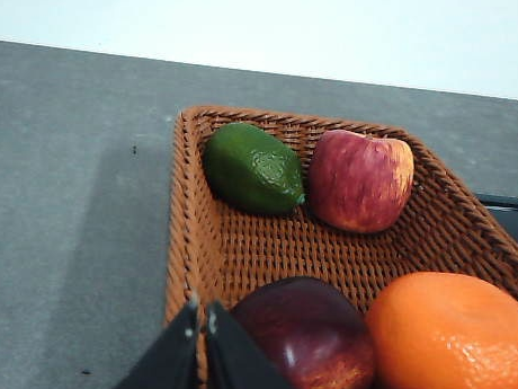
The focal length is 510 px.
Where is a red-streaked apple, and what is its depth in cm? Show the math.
Position in the image: (358, 173)
Edge pixels: (309, 174), (410, 191)
Size in the image = √((410 - 309)² + (191 - 174)²) = 102 px
Physical size ≈ 6.8 cm
Depth = focal length · physical size / size in the image = 510 · 6.8 / 102 = 34.0 cm
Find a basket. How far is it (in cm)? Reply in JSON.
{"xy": [226, 252], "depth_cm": 34.0}
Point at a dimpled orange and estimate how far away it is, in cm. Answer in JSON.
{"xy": [461, 351], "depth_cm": 21.1}
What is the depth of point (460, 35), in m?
0.708
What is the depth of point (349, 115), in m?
0.620
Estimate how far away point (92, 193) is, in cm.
40.0
